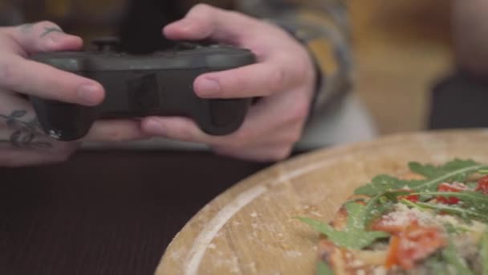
estimated width of the arugula leaf near (350, 230): 27 mm
the black game controller near (144, 88) overall length: 144 mm
